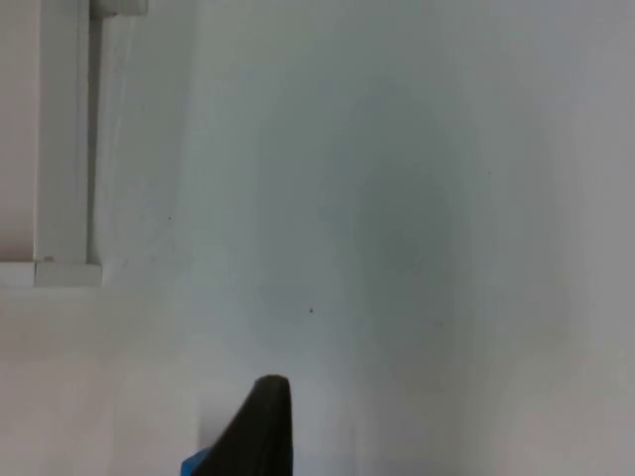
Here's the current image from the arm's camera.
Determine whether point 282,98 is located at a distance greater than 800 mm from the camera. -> nope
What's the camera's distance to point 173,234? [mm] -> 363 mm
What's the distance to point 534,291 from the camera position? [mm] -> 345 mm
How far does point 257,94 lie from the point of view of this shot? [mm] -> 376 mm
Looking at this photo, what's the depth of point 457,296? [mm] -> 347 mm
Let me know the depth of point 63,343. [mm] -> 355 mm
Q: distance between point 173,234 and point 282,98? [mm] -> 107 mm
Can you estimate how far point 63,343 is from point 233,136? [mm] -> 158 mm
